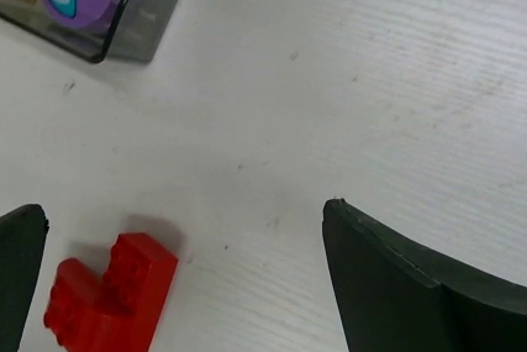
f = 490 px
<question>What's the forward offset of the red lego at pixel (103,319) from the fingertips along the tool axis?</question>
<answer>roughly 0.011 m</answer>
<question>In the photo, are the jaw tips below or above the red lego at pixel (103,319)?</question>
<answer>above</answer>
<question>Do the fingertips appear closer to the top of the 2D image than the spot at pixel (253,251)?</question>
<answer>yes</answer>
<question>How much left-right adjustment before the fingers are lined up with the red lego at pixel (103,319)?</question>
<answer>0.043 m to the left</answer>
